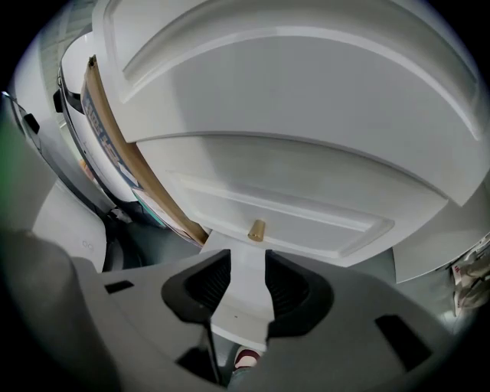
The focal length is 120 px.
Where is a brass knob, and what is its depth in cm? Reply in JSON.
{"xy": [256, 230], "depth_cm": 13.7}
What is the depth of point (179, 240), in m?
0.545
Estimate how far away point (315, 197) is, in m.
0.088
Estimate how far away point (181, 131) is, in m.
0.070
